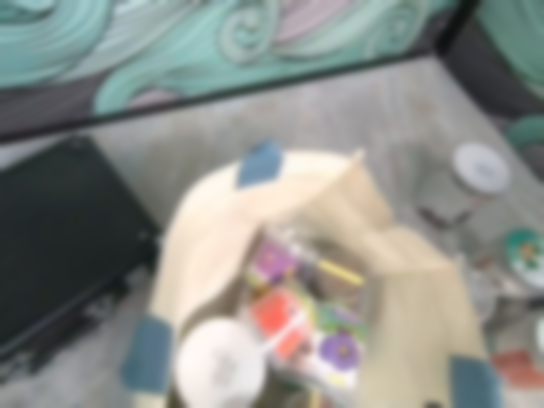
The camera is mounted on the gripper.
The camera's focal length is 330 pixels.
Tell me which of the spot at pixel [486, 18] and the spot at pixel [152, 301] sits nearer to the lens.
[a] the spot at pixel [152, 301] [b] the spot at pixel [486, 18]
[a]
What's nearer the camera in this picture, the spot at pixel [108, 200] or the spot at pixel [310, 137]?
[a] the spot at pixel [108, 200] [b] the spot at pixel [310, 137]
[a]
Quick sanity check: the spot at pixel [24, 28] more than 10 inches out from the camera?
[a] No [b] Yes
[b]
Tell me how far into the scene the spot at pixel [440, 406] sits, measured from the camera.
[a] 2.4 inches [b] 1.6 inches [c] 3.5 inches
[c]
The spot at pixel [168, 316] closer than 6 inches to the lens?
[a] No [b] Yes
[a]
